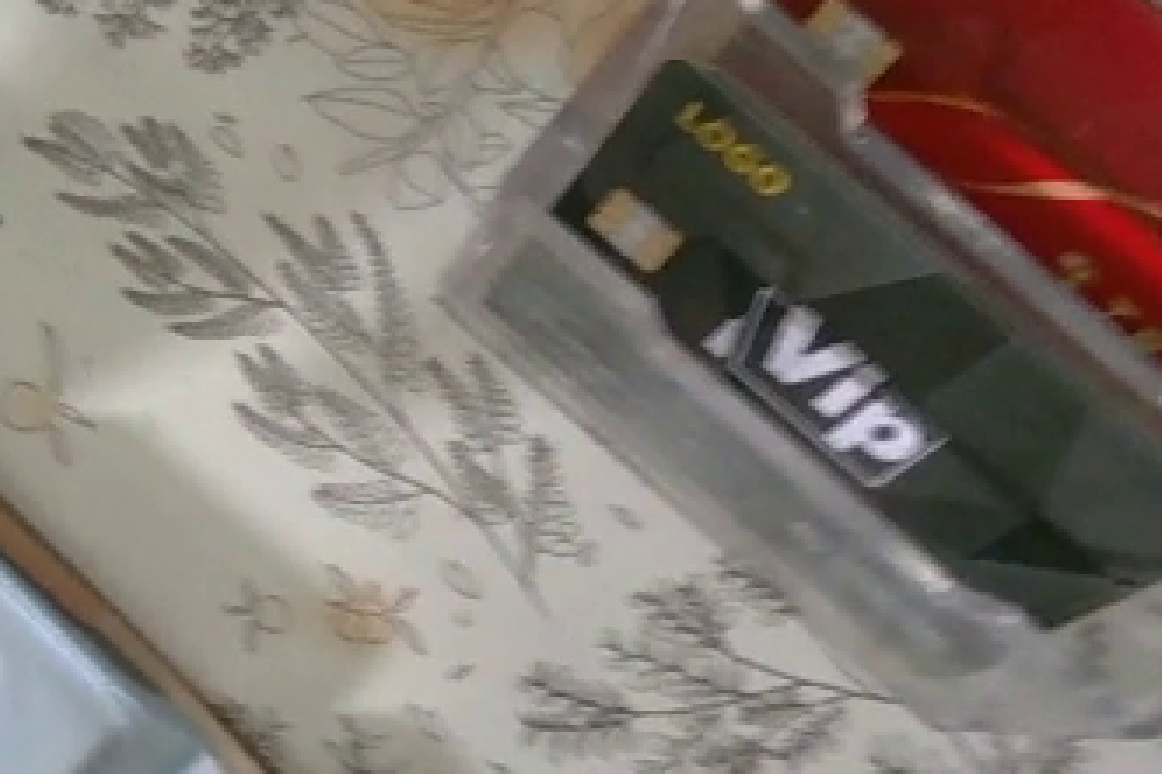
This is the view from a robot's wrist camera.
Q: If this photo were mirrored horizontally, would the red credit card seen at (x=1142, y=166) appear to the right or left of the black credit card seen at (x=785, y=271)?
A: Left
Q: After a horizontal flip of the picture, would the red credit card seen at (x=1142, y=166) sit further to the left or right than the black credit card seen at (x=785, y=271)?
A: Left
